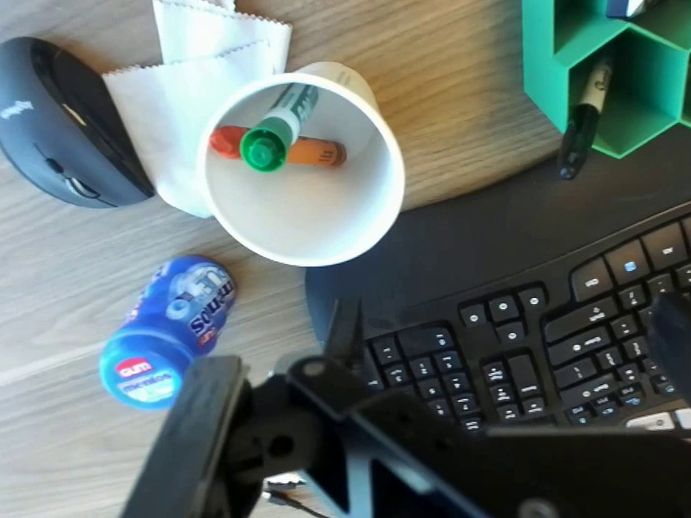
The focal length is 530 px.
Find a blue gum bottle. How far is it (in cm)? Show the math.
Pixel: (170, 326)
Edges: (121, 401), (217, 263)
Size in the image = sqrt((217 - 121)^2 + (401 - 263)^2) = 168 px
Physical size: about 10.4 cm
Distance = focal length * physical size / size in the image = 530 * 10.4 / 168 = 32.8 cm
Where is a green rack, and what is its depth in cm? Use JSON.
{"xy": [644, 101], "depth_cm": 26.8}
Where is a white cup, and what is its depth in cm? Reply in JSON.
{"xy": [327, 209], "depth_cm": 28.6}
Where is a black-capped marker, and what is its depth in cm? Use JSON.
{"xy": [586, 119], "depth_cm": 23.5}
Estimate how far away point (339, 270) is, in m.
0.36
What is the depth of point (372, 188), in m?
0.28
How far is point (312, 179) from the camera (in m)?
0.30
